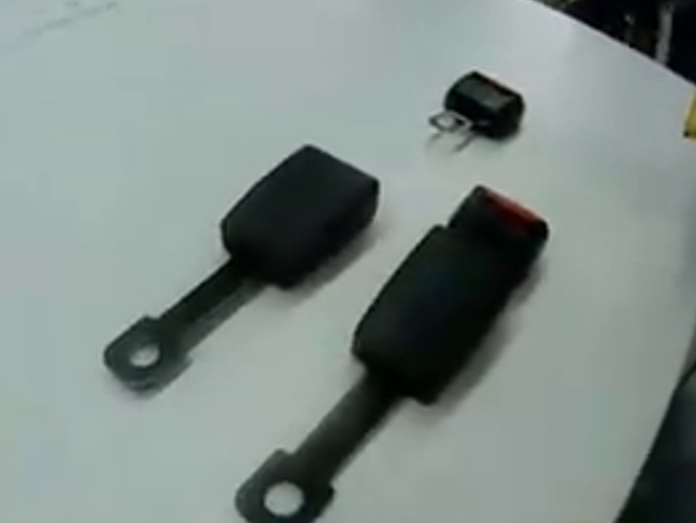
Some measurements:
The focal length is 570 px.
Q1. Which is nearer to us in this shot, pixel (254, 465) or pixel (105, 209)? Return JSON.
A1. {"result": "pixel (254, 465)"}

Q2. Find the distance between pixel (345, 505) and the camera. Use m. No need to be exact. Return JSON.
A2. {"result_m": 0.20}

Q3. Farther one, pixel (380, 25) or pixel (156, 422)? Return JSON.
A3. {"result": "pixel (380, 25)"}

